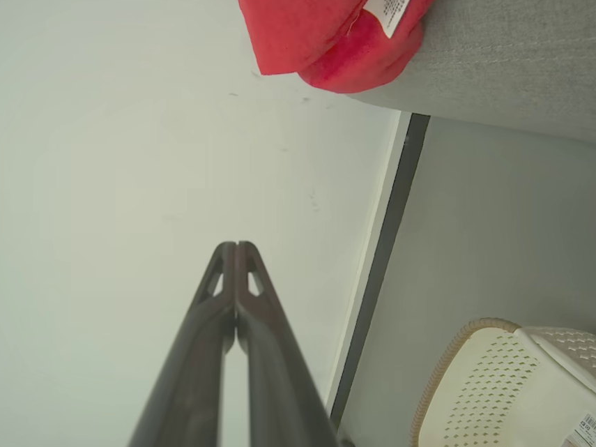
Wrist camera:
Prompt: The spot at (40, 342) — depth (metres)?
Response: 0.632 m

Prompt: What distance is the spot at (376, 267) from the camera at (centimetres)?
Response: 80.4 cm

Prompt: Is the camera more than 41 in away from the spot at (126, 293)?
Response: No

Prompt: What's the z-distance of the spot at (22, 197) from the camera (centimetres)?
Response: 52.5 cm

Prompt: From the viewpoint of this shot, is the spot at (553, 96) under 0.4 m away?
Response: Yes

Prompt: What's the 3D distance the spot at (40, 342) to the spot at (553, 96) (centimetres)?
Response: 86.0 cm

